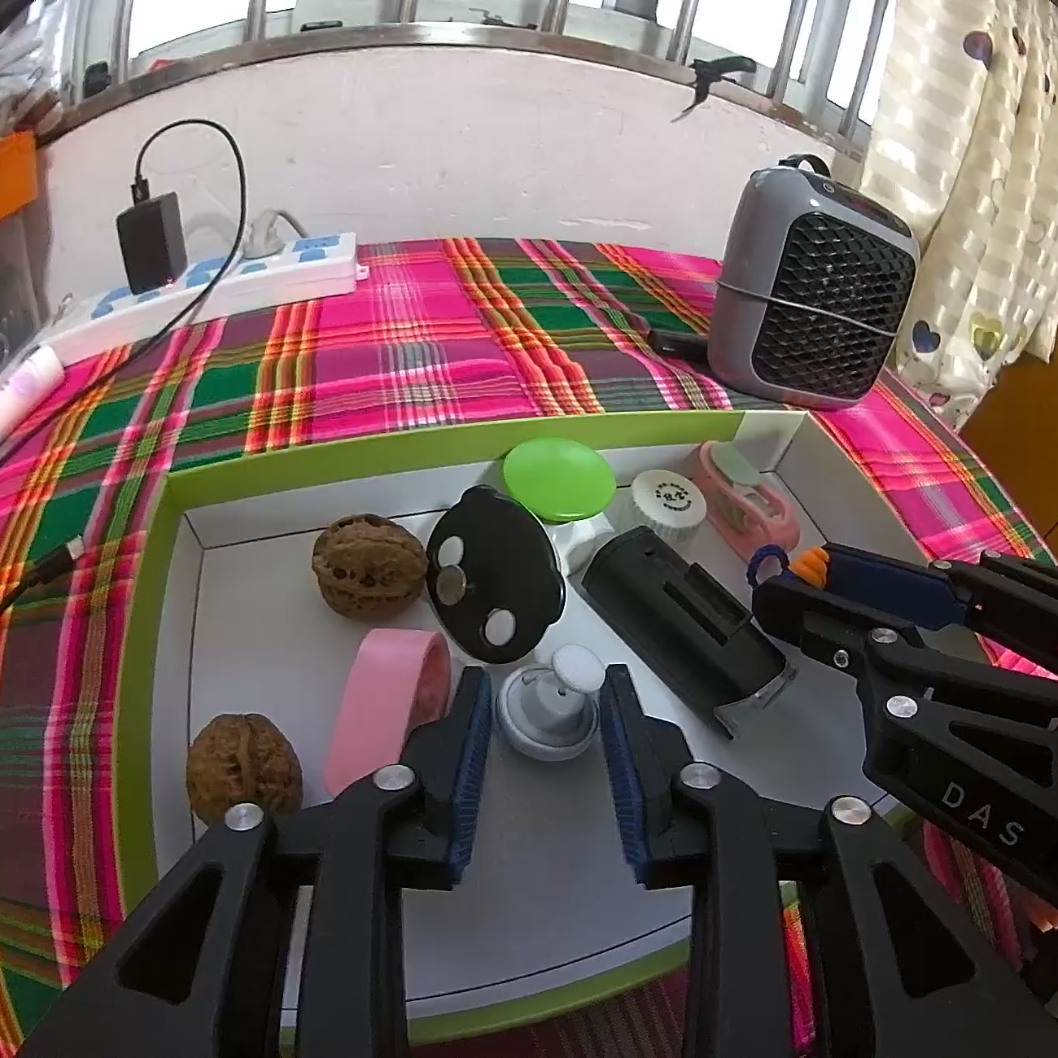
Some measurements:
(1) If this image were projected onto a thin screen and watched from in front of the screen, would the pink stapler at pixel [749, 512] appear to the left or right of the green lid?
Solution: Right.
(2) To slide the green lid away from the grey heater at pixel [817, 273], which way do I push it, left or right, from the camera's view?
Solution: Left.
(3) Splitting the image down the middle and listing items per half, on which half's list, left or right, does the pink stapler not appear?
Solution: Left.
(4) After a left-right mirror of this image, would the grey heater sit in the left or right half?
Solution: Left.
